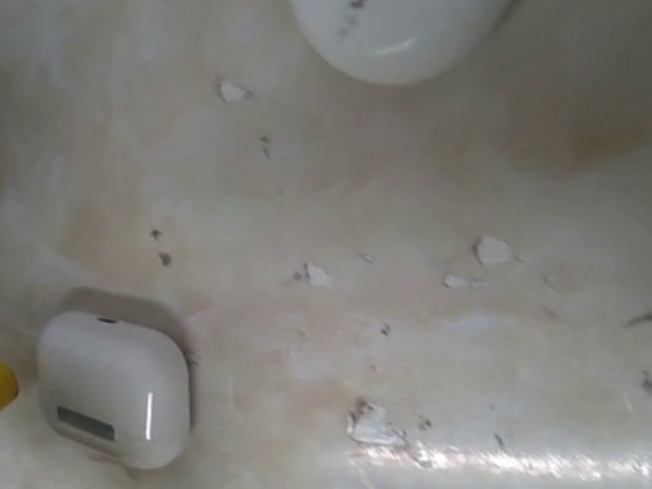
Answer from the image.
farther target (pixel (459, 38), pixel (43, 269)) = pixel (43, 269)
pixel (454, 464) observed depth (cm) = 16.4
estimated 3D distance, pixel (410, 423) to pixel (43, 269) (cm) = 14.6
